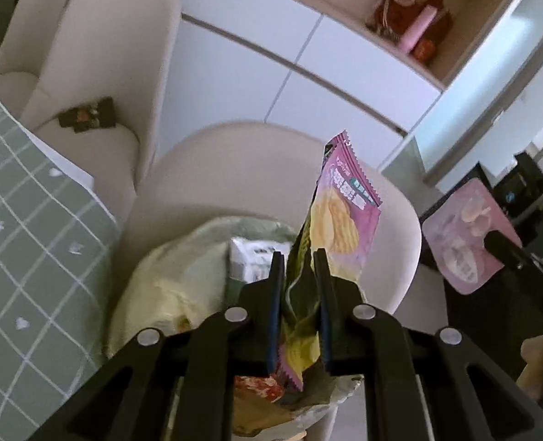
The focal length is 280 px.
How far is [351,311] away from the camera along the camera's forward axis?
7.8cm

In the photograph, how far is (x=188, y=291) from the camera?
22.0 centimetres

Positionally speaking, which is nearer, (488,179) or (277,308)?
(277,308)

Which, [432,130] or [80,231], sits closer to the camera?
[80,231]

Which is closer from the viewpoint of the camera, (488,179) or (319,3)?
(319,3)

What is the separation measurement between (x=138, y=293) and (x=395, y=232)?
300 mm

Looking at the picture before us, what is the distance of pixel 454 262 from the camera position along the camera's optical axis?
191 millimetres

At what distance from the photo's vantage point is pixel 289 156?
294mm

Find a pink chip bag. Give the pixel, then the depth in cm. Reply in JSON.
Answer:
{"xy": [343, 207], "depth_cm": 14.9}

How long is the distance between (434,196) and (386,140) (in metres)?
1.884

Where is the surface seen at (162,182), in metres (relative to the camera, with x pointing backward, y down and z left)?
(-0.269, -0.036, 0.111)

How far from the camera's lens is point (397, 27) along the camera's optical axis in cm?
74.3

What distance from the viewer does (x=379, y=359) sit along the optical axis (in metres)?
0.059

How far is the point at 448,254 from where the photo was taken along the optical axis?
0.634 feet

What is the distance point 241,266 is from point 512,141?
2.762 metres

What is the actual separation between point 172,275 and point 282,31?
740 mm

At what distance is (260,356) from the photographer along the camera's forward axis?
6.8 centimetres

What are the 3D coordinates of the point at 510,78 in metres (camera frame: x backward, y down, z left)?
(-1.482, -1.151, -1.989)
